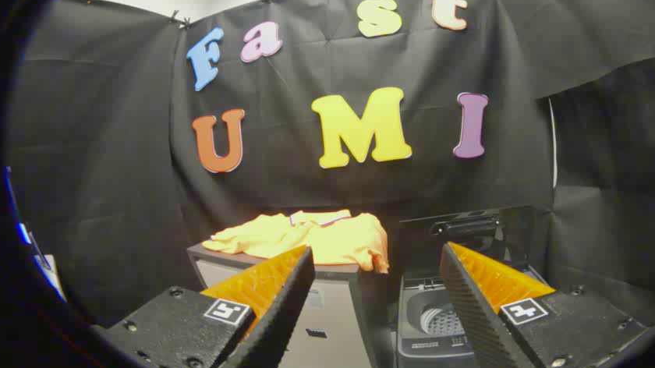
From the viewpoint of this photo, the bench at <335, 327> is 0.42 meters away.
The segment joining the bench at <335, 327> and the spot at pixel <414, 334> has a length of 0.17 meters.
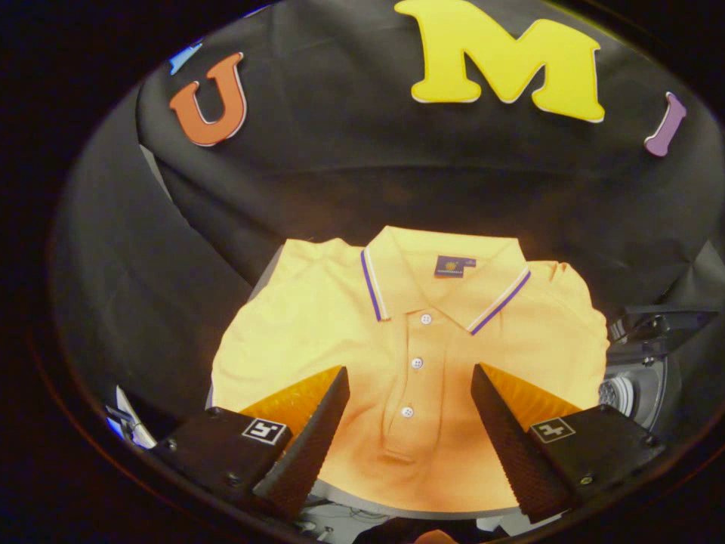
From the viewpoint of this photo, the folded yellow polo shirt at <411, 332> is 0.18 meters away.
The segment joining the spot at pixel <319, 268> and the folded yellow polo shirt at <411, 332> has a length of 0.12 meters.
